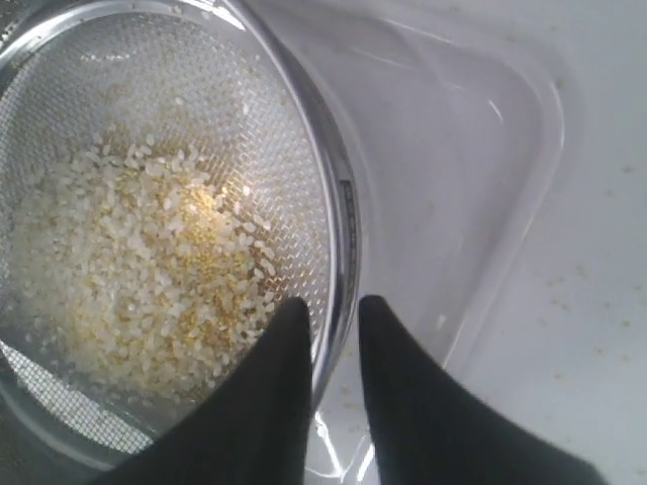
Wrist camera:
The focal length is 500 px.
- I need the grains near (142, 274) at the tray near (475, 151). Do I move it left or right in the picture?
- Right.
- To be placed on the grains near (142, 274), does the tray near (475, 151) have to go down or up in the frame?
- Down.
